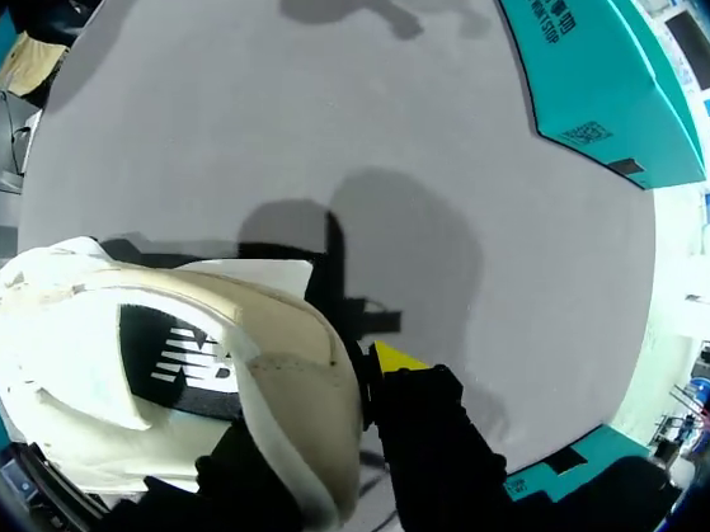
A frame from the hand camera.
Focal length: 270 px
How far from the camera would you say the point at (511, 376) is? 0.206m
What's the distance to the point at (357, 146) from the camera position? 0.175m
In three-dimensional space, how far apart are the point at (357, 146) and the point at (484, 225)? 0.112m
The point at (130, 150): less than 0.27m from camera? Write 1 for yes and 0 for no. 1
